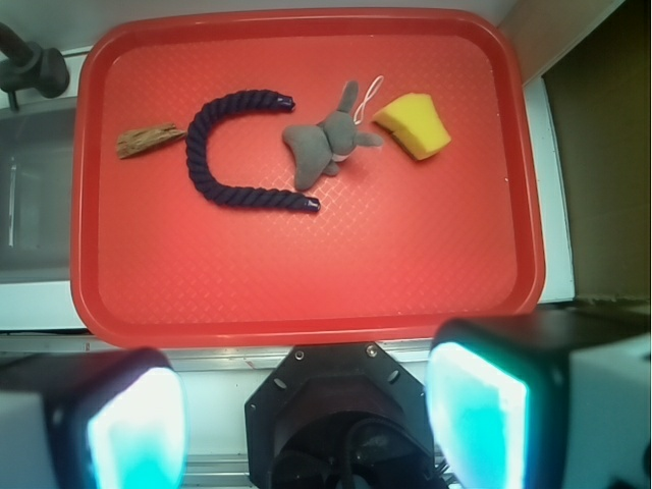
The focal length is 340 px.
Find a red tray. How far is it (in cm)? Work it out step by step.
Pixel: (305, 296)
Opposite edges: (73, 184), (532, 170)
Apparent size = sqrt((532 - 73)^2 + (184 - 170)^2) = 459 px
Physical size ≈ 40.7 cm
Depth = focal length * physical size / apparent size = 340 * 40.7 / 459 = 30.1 cm
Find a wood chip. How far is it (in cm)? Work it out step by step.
Pixel: (149, 141)
Opposite edges: (116, 148), (177, 127)
Apparent size = sqrt((177 - 116)^2 + (148 - 127)^2) = 65 px
Physical size ≈ 5.8 cm
Depth = focal length * physical size / apparent size = 340 * 5.8 / 65 = 30.3 cm
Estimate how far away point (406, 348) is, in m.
0.287
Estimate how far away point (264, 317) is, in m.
0.287
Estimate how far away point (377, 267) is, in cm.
29.1
